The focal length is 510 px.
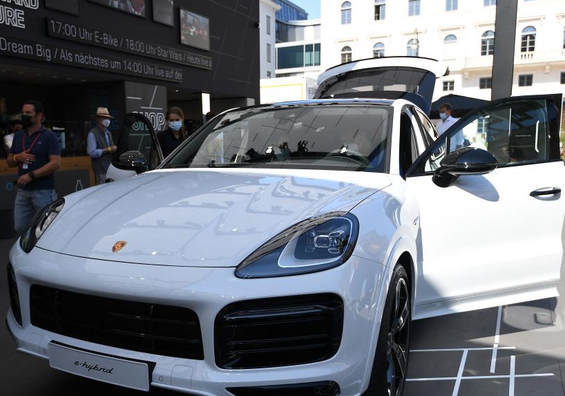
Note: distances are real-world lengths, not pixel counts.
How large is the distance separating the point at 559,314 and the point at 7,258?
5827 millimetres

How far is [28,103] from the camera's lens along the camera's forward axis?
4.54 metres

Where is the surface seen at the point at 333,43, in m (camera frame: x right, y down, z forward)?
(4.68, -14.04, 46.60)

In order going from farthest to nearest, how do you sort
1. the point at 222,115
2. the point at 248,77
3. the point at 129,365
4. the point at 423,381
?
the point at 248,77 > the point at 222,115 > the point at 423,381 > the point at 129,365

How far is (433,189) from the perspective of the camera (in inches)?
108

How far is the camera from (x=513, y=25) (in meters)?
9.63

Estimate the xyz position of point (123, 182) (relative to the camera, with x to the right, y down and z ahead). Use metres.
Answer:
(-0.89, -0.09, 2.83)

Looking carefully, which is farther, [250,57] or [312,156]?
[250,57]

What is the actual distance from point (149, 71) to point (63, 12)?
9.27 feet

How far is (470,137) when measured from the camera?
677 cm

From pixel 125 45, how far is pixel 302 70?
171 feet

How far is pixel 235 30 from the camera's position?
16.7 meters

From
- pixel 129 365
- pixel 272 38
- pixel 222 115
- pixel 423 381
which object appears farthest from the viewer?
pixel 272 38

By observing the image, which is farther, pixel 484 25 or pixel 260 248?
pixel 484 25

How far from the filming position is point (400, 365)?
7.73ft

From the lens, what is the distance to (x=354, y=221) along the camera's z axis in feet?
6.51

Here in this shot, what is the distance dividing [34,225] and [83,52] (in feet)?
31.2

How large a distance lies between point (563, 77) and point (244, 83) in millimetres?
33523

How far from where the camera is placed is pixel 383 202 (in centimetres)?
226

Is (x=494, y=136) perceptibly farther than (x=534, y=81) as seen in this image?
No

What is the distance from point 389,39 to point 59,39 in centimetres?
3862

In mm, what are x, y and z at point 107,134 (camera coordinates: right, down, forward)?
(-2602, -944, 7460)

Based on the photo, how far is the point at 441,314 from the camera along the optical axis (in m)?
2.83
